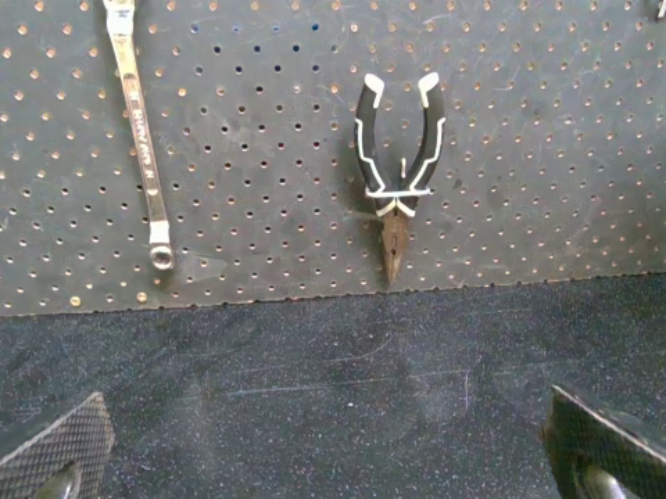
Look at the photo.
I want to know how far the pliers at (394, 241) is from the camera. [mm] 355 mm
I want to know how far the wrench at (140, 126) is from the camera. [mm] 295 mm
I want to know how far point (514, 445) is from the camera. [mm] 265 mm
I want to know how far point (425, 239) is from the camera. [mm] 374 mm
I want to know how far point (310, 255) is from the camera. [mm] 364 mm
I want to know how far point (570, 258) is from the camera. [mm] 406 mm
